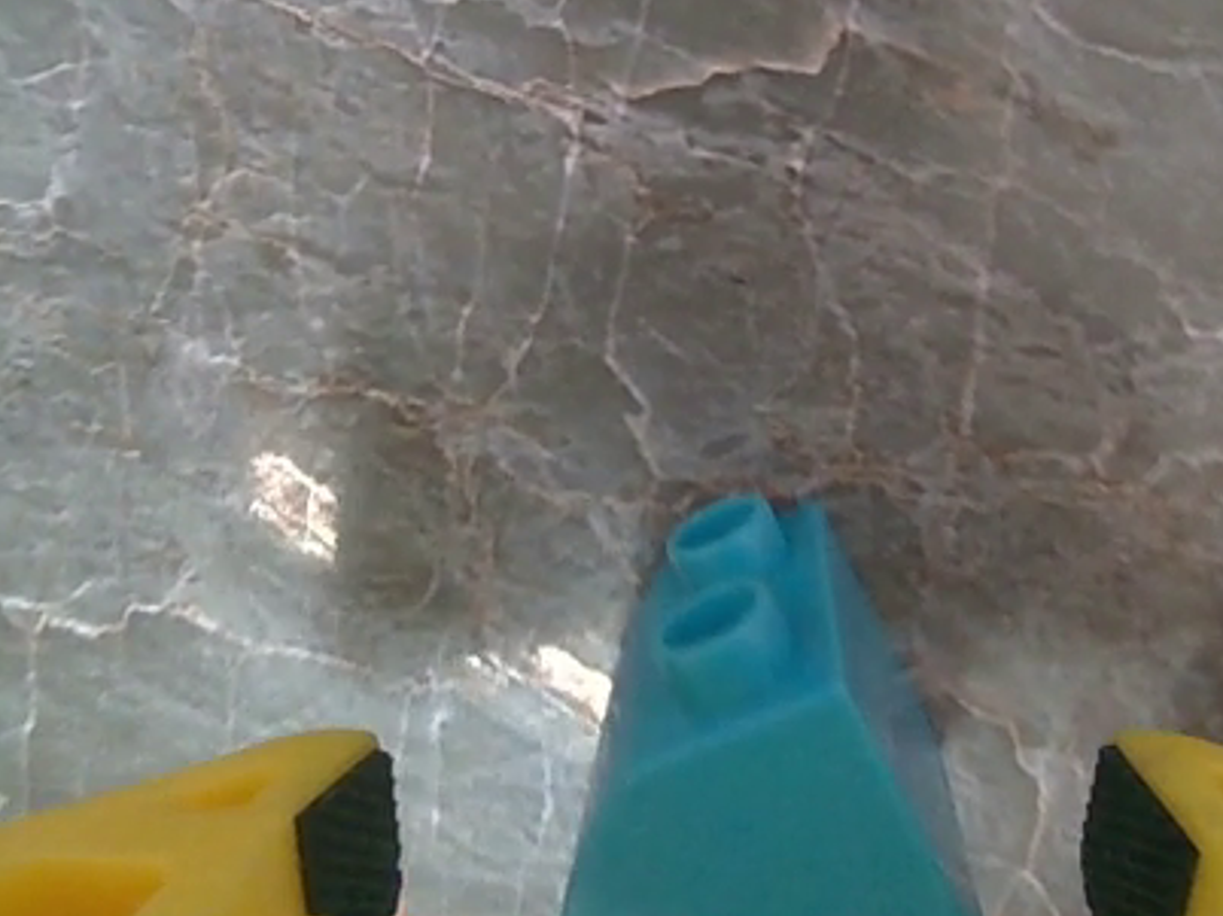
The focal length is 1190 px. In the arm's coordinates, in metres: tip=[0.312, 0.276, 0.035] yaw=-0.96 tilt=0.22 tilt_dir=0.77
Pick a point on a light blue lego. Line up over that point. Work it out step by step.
Light blue lego: at (771, 911)
Where the gripper would land: (741, 784)
Error right in the picture ≈ 0.004 m
Error up in the picture ≈ 0.000 m
Picture right, in the arm's axes = (cos(yaw), sin(yaw)) = (cos(-0.96), sin(-0.96)) = (0.574, -0.819)
Picture up, in the arm's axes = (-sin(yaw), cos(yaw)) = (0.819, 0.574)
Move = error right * picture right + error up * picture up = 0.004 * (0.574, -0.819) + 0.000 * (0.819, 0.574) = (0.002, -0.003) m
Goal = tip + move = (0.312, 0.276) + (0.002, -0.003) = (0.314, 0.273) m
Length of the move = sqrt(0.002^2 + (-0.003)^2) = 0.004 m
Lined up before moving (within 0.02 m)? 0.004 < 0.02, so yes
